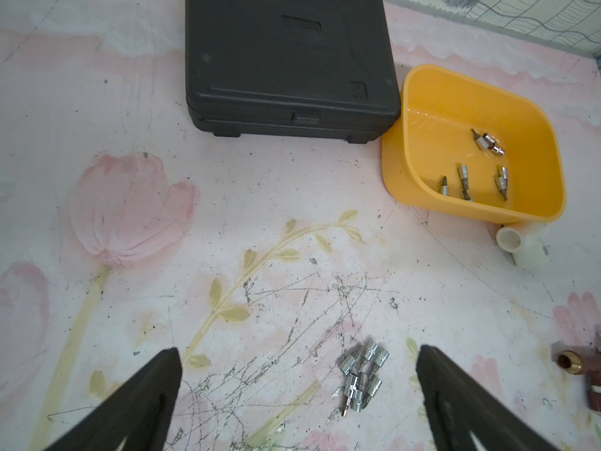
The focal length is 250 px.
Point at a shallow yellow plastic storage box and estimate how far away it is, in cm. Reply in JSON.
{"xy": [450, 104], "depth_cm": 35.6}
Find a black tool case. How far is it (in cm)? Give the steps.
Pixel: (289, 64)
Opposite edges: (186, 71), (394, 71)
Span in pixels = 394 - 186 = 208 px
Physical span ≈ 22.2 cm
Depth = focal length * physical span / span in pixels = 250 * 22.2 / 208 = 26.7 cm
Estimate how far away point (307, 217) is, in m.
0.294
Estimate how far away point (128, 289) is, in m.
0.233
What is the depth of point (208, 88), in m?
0.226
